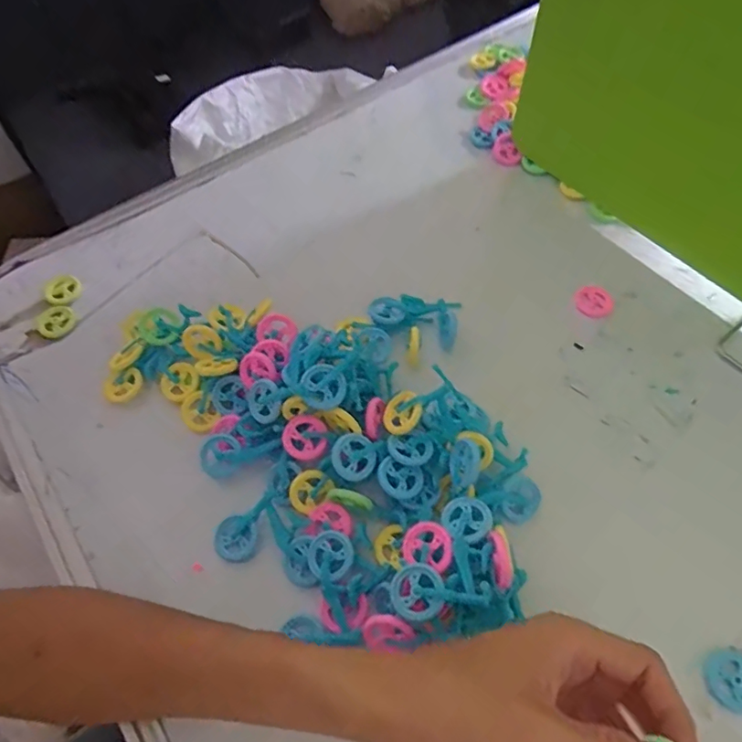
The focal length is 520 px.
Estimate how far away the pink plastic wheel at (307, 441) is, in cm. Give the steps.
Opposite edges: (304, 414), (304, 462)
Real size: about 3.2 cm
Size in pixels = 462 - 414 = 48 px
Distance from the camera = focal length * real size / size in pixels = 520 * 3.2 / 48 = 34.7 cm
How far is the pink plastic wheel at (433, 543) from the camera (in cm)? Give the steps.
Opposite edges: (437, 523), (438, 573)
Real size: about 2.9 cm
Size in pixels = sqrt((438 - 437)^2 + (573 - 523)^2) = 50 px
Distance from the camera = focal length * real size / size in pixels = 520 * 2.9 / 50 = 30.2 cm
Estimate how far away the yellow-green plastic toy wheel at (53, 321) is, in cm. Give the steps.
Opposite edges: (35, 322), (77, 322)
Real size: about 3.5 cm
Size in pixels = 77 - 35 = 42 px
Distance from the camera = focal length * real size / size in pixels = 520 * 3.5 / 42 = 43.3 cm
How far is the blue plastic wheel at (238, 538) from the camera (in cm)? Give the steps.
Opposite edges: (236, 514), (236, 562)
Real size: about 3.1 cm
Size in pixels = 562 - 514 = 48 px
Distance from the camera = focal length * real size / size in pixels = 520 * 3.1 / 48 = 33.6 cm
